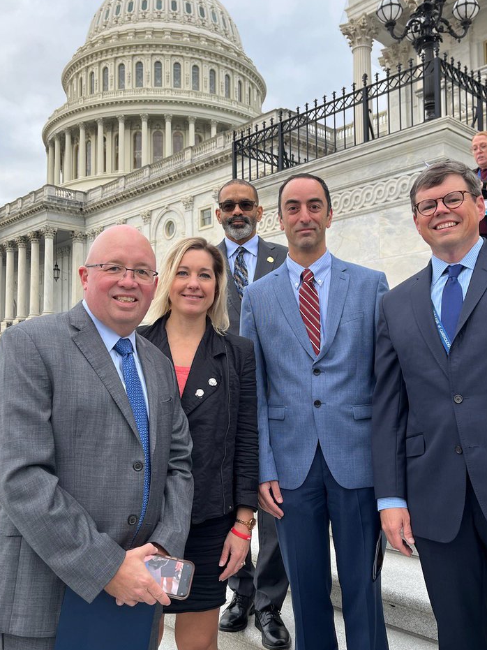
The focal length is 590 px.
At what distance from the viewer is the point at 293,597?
2.83 meters

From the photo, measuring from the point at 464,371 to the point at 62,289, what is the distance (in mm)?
60801

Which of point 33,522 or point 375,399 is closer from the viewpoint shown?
point 33,522

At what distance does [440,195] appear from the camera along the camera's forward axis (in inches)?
102

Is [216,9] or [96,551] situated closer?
[96,551]

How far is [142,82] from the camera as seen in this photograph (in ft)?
230

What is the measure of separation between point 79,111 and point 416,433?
244 ft

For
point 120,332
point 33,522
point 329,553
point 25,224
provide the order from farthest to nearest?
point 25,224 → point 329,553 → point 120,332 → point 33,522

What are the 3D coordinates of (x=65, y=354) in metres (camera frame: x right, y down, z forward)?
(-0.65, 0.11, 2.15)

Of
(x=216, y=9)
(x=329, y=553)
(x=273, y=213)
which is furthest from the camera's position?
(x=216, y=9)

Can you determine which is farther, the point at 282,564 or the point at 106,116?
the point at 106,116

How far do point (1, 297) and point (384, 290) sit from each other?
222ft

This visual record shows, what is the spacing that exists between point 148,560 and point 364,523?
1.15m

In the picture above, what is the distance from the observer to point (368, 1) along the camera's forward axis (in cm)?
2855

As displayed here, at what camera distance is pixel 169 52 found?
70784 mm

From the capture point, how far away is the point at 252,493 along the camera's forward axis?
2.83 metres

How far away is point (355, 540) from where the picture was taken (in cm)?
276

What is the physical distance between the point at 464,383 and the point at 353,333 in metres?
0.68

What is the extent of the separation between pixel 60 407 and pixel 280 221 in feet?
5.67

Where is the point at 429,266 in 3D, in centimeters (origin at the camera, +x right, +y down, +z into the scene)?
(90, -28, 284)

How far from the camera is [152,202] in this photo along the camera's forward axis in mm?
47558

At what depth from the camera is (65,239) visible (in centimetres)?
5964

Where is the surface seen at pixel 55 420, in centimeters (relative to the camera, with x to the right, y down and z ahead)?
(-67, 34, 208)
